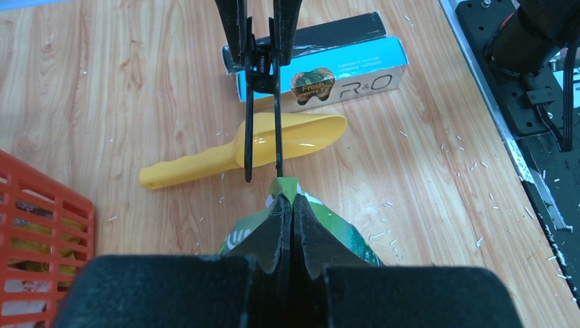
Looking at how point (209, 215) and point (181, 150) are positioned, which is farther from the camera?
point (181, 150)

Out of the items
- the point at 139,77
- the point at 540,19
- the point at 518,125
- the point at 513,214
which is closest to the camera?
the point at 540,19

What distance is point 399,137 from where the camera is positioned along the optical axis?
13.50 inches

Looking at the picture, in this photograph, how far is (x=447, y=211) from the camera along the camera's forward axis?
31.1 cm

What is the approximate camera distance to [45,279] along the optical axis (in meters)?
0.235

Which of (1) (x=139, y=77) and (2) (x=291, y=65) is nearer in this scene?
(2) (x=291, y=65)

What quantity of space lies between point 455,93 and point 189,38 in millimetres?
359

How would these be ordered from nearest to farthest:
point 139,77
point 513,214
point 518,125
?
point 513,214
point 518,125
point 139,77

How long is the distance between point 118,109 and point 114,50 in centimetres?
9.9

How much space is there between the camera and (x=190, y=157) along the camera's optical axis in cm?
31.6

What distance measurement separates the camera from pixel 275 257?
0.075 meters

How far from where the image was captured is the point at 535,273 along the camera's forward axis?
286 mm

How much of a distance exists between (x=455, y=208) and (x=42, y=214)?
0.392m

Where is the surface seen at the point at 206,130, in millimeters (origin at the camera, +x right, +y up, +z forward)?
(-108, 44, 359)

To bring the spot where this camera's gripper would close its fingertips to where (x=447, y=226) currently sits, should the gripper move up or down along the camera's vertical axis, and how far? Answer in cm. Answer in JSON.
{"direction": "down", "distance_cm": 4.5}

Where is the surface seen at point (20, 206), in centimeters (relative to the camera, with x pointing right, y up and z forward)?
(-21.7, -3.1, 23.1)

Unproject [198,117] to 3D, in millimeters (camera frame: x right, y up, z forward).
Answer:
(-120, 62, 366)

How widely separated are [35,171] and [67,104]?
0.180m

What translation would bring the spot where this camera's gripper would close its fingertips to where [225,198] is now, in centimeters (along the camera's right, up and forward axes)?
(-7.6, -1.8, 18.0)

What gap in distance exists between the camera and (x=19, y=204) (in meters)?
0.231

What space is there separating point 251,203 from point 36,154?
0.279m

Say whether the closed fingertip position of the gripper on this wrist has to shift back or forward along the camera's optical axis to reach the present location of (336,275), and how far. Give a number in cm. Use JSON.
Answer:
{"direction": "back", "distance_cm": 11.6}

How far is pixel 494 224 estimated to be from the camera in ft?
0.997

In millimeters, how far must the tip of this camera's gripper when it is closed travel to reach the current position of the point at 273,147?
179

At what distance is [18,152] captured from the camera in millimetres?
363

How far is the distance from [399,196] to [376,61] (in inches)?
5.89
